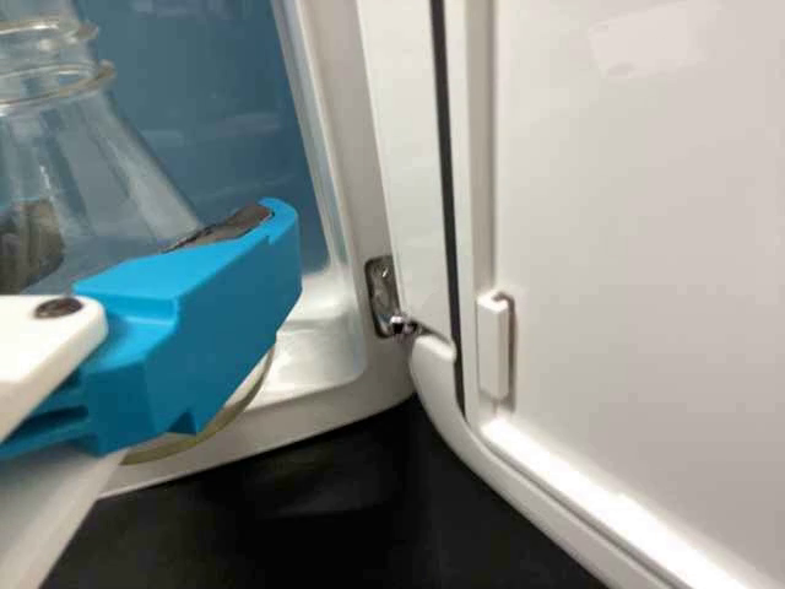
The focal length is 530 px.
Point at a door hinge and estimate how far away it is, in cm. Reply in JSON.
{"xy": [390, 322], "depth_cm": 17.9}
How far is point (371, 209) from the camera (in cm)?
17.0
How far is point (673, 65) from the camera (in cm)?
8.5
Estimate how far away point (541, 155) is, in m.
0.113
